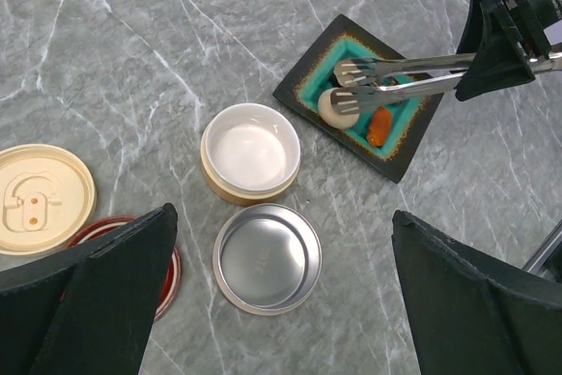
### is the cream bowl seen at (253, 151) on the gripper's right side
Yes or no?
No

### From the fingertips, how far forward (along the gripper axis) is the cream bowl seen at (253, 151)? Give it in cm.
~23.5 cm

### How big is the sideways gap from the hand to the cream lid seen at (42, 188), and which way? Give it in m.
0.265 m to the left

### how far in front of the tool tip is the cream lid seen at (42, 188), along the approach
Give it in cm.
~15.3 cm

